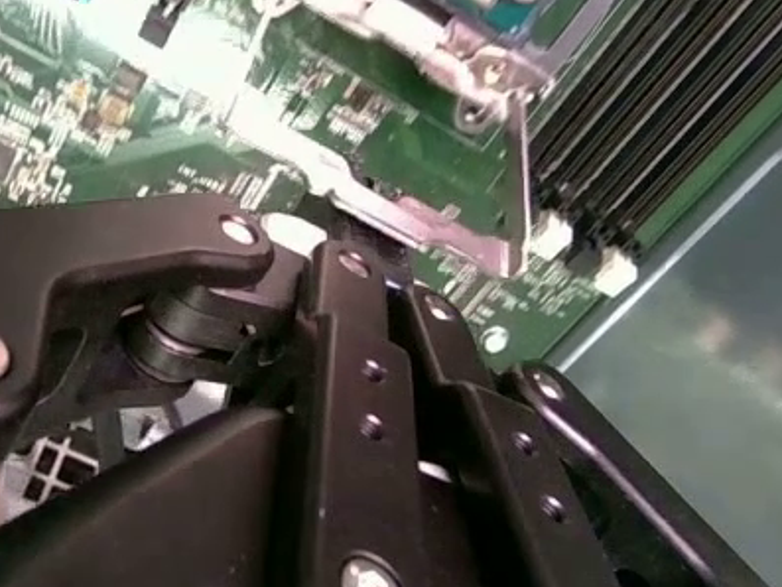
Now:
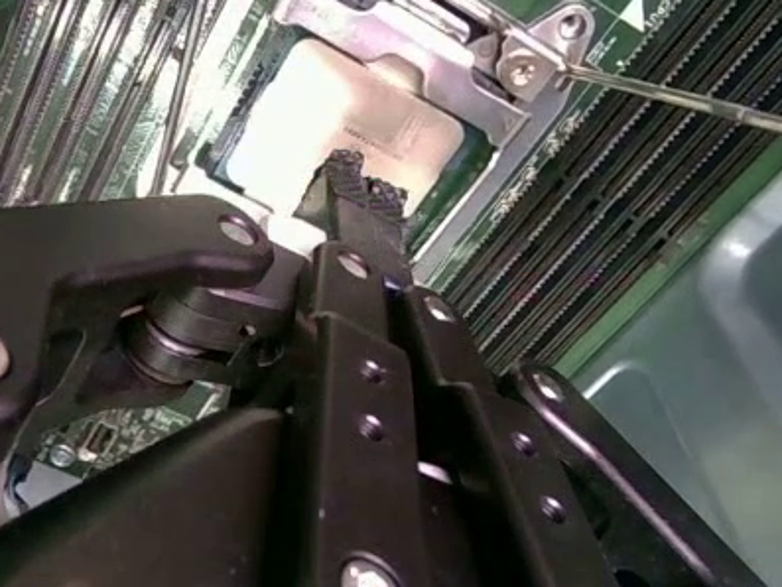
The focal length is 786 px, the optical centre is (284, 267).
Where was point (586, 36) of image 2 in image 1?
out of view
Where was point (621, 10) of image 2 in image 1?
out of view
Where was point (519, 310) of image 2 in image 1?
[677, 85]
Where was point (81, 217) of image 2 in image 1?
on the gripper
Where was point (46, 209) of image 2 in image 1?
on the gripper
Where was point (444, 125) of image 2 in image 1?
out of view
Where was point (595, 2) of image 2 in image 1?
out of view
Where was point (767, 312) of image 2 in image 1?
out of view
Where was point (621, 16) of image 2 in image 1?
out of view
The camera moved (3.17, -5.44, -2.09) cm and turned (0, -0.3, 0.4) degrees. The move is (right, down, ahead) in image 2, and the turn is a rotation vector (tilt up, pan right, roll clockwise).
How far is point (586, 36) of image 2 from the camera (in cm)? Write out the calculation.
In image 1: out of view, so can't triangulate
Depth ≈ 16.5 cm
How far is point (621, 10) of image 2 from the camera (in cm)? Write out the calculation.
In image 1: out of view, so can't triangulate
Depth ≈ 16.2 cm
